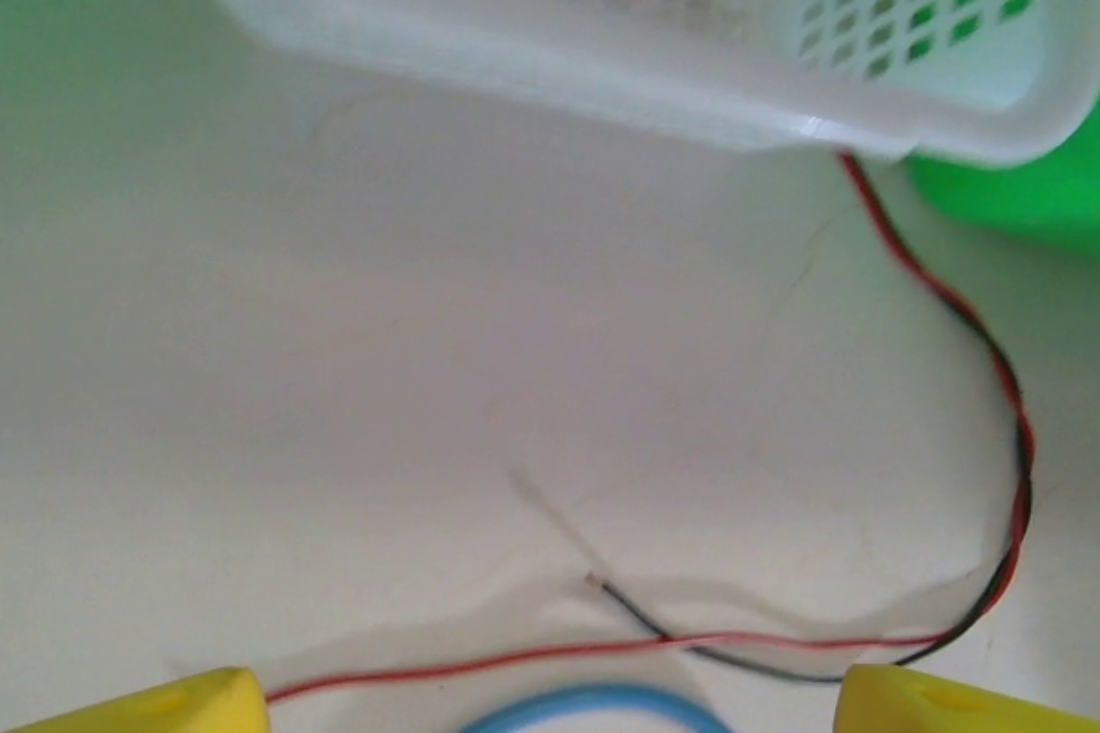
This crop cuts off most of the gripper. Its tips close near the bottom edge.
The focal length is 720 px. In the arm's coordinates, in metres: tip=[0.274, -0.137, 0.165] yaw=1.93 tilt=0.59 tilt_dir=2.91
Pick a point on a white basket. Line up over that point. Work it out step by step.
White basket: pixel (969, 81)
Spot straight below the gripper: (390, 557)
Error right in the picture ≈ 0.154 m
Error up in the picture ≈ 0.140 m
Picture right, in the arm's axes = (cos(yaw), sin(yaw)) = (cos(1.93), sin(1.93)) = (-0.352, 0.936)
Picture up, in the arm's axes = (-sin(yaw), cos(yaw)) = (-0.936, -0.352)
Move = error right × picture right + error up × picture up = 0.154 × (-0.352, 0.936) + 0.140 × (-0.936, -0.352) = (-0.185, 0.095) m
Goal = tip + move = (0.274, -0.137) + (-0.185, 0.095) = (0.089, -0.042) m
Distance to move = √((-0.185)² + 0.095²) = 0.208 m
Lined up before the move (within 0.02 m)? 0.208 ≥ 0.02, so no
